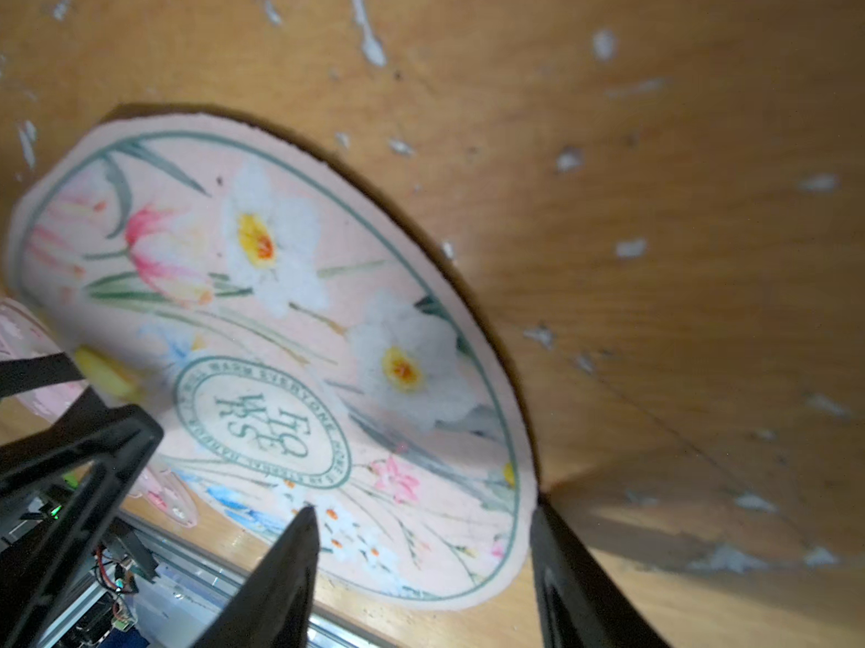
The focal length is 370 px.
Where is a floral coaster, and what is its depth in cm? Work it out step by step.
Pixel: (281, 329)
Opposite edges: (86, 135), (512, 579)
Span in the image = √((512 − 86)² + (579 − 135)²) = 615 px
True span ≈ 16.9 cm
Depth = focal length × true span / span in the image = 370 × 16.9 / 615 = 10.2 cm
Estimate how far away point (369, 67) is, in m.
0.06
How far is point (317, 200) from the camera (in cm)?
7.8
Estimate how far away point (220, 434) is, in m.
0.15
